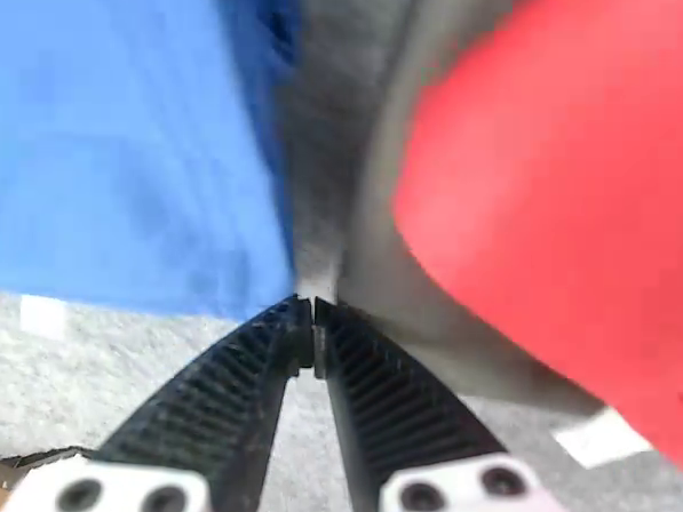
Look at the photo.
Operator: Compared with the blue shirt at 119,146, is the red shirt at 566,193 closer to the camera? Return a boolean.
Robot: True
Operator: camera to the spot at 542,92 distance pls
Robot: 7 cm
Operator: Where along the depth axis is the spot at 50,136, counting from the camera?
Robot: 13 cm
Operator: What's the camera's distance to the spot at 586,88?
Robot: 7 cm
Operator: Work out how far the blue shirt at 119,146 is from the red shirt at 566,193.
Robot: 10 cm
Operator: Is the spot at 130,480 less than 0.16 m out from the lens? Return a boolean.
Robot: True
